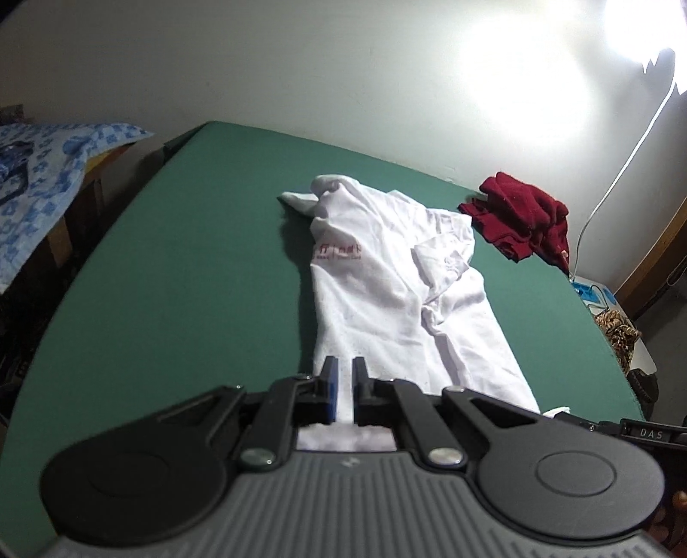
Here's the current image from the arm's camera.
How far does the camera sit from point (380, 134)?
Depth: 635 mm.
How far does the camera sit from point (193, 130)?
Depth: 561 mm.
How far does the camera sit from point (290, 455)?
Depth: 62 mm.
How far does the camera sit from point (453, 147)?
Depth: 666 mm.
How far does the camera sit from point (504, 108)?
Depth: 595 mm.
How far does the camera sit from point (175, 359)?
Depth: 212 mm.
